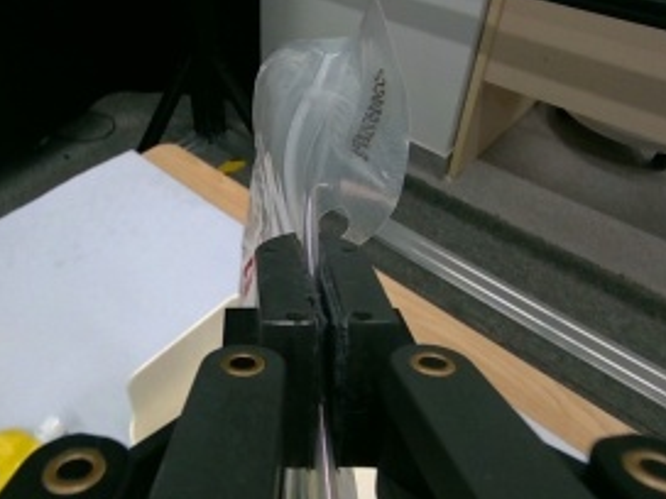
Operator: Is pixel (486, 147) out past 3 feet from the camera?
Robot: Yes
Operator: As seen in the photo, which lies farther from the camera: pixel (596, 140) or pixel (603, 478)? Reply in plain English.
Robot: Pixel (596, 140), by depth.
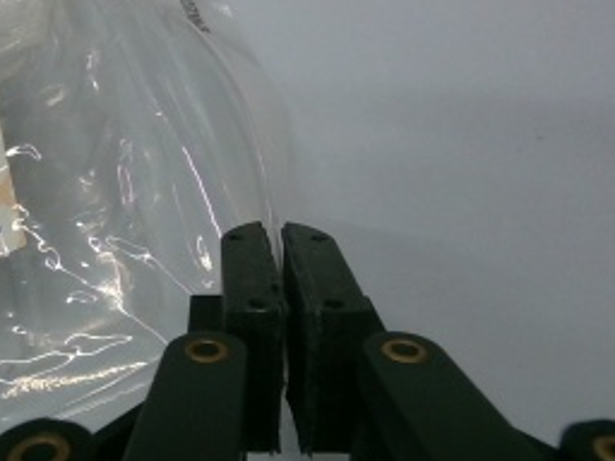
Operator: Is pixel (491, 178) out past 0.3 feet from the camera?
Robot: Yes
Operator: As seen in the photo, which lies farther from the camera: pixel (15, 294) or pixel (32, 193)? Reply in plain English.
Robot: Pixel (32, 193), by depth.
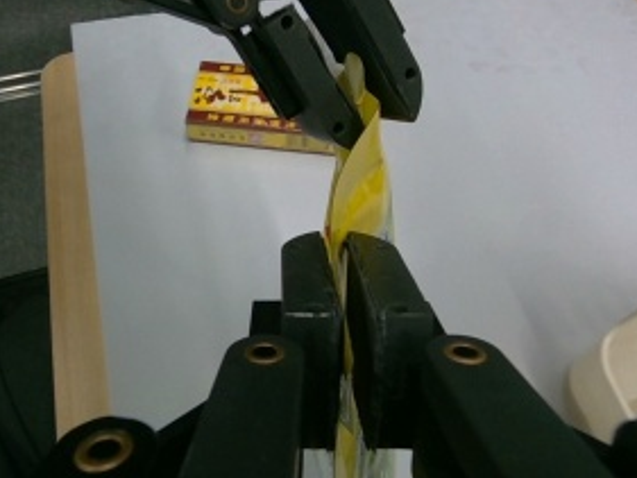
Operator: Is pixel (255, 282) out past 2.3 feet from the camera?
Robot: No
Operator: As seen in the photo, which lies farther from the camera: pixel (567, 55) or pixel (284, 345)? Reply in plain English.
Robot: Pixel (567, 55), by depth.
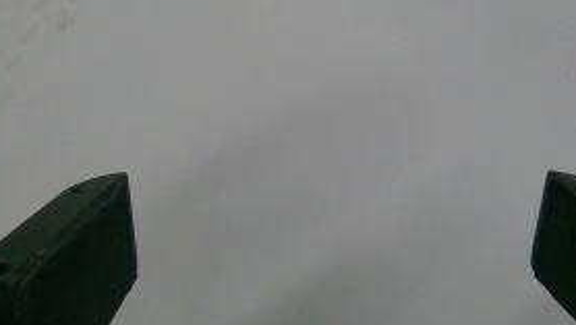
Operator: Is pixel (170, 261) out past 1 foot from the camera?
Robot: No
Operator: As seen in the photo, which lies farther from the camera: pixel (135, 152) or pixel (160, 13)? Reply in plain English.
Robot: Pixel (160, 13), by depth.
